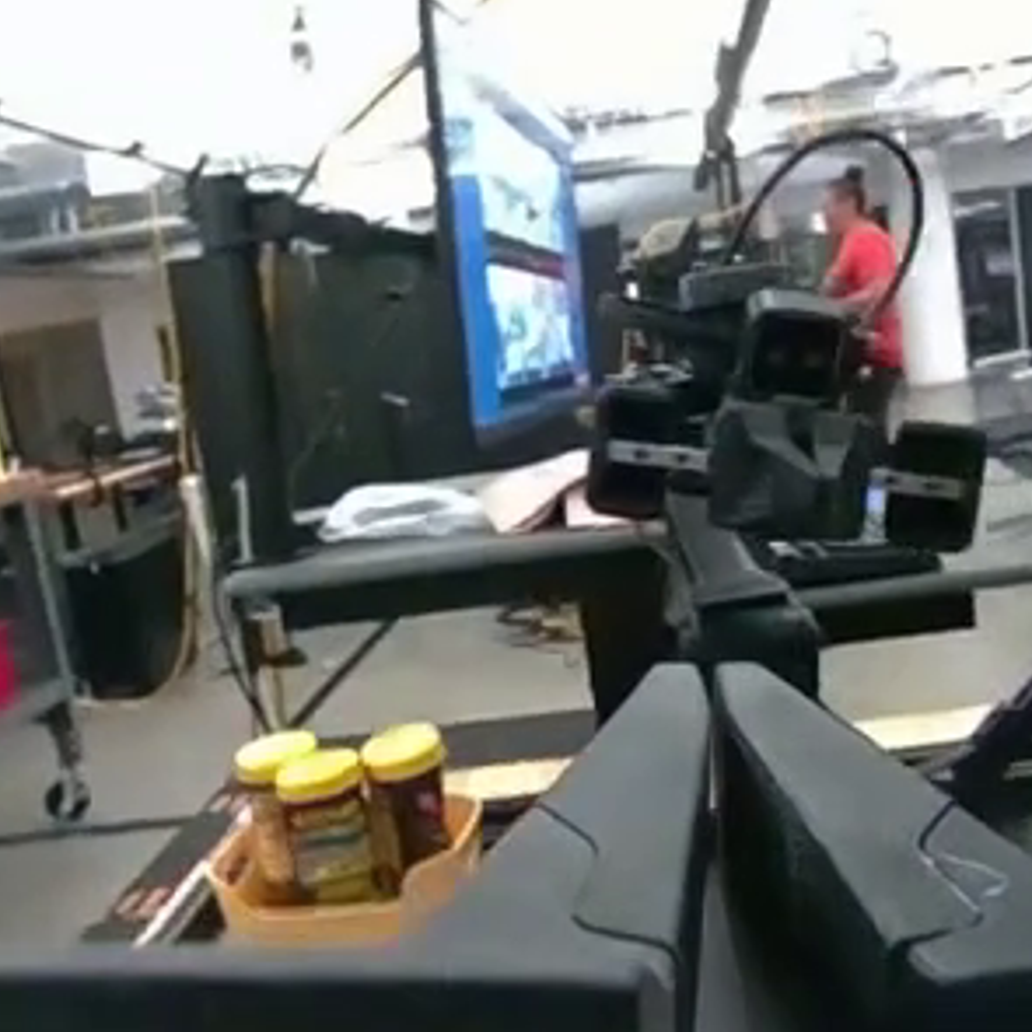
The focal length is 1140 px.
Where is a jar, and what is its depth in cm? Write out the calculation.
Pixel: (320, 781)
Endpoints: (315, 754), (337, 899)
Span in the image = √((337 − 315)² + (899 − 754)²) = 147 px
True span ≈ 8.4 cm
Distance = focal length × true span / span in the image = 1140 × 8.4 / 147 = 65.1 cm
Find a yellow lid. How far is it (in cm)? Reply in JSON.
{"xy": [404, 750], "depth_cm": 67.5}
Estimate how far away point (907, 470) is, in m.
0.542
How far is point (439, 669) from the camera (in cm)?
431.5
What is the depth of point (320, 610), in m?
1.116
